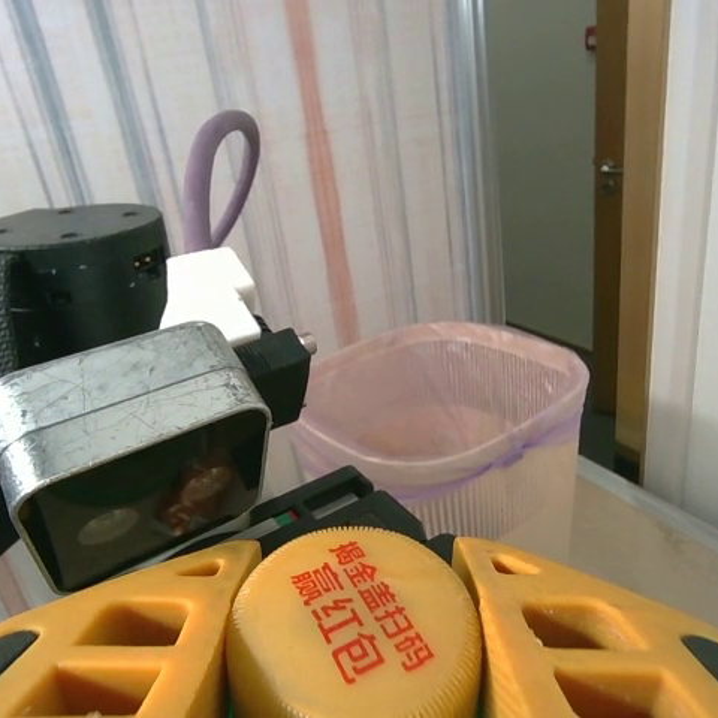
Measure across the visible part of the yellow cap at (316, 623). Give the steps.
Physical size ≈ 2.8 cm
Edge pixels: (229, 623), (477, 623)
Size in pixels = 477 - 229 = 248 px
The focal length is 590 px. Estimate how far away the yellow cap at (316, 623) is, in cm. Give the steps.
Distance = focal length * physical size / size in pixels = 590 * 2.8 / 248 = 6.7 cm
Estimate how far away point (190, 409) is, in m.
0.105
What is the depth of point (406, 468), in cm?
43.1
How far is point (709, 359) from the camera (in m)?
0.741
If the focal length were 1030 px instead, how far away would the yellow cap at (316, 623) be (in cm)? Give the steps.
Distance = focal length * physical size / size in pixels = 1030 * 2.8 / 248 = 11.6 cm
